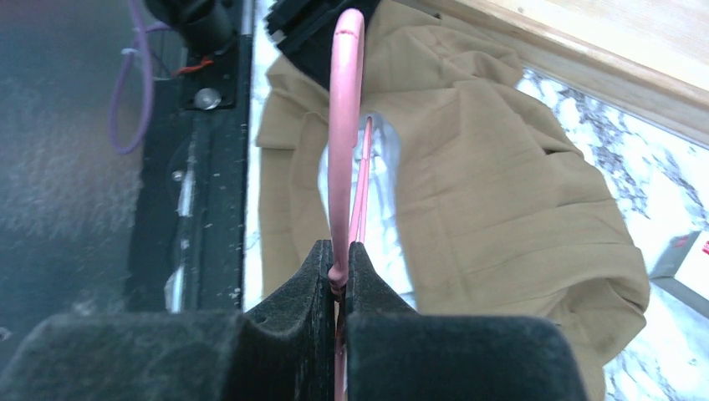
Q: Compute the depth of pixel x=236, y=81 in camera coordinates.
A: 44.5 cm
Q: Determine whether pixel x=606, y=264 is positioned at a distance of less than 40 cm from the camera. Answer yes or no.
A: Yes
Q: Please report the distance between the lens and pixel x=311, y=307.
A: 8.2 cm
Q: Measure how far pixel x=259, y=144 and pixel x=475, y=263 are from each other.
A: 25.6 cm
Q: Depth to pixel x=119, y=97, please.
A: 45.5 cm
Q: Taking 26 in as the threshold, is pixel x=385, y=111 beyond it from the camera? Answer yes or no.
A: No
